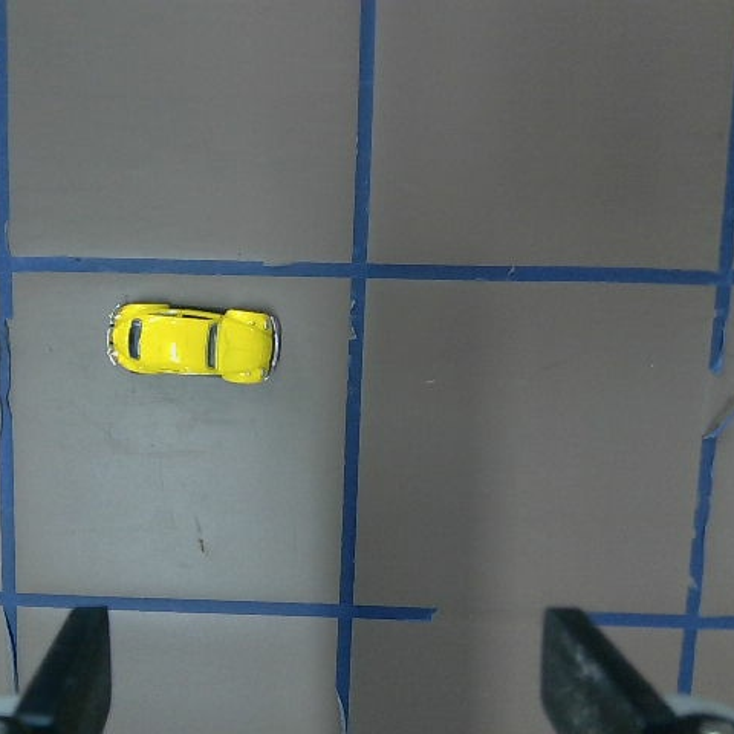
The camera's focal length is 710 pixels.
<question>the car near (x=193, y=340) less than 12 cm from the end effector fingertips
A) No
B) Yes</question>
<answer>A</answer>
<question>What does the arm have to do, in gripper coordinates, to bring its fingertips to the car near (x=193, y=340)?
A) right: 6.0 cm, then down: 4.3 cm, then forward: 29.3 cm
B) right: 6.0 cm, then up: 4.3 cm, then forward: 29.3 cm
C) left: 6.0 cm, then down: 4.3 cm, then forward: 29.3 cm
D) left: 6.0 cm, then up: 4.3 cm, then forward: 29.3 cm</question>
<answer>D</answer>
